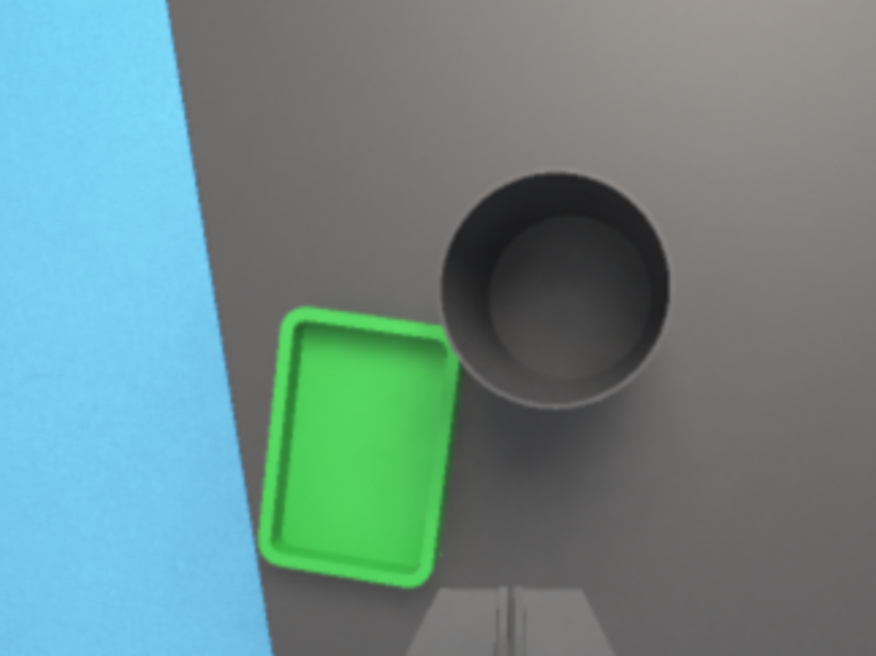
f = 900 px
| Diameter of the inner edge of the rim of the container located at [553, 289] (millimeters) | 82 |
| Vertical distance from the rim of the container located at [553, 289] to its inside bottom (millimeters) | 108 |
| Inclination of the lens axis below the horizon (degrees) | 79 |
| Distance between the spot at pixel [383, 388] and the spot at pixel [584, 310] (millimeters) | 105 |
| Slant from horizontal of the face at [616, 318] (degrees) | 0 |
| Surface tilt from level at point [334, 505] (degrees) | 0 |
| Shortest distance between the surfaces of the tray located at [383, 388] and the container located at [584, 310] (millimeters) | 14 |
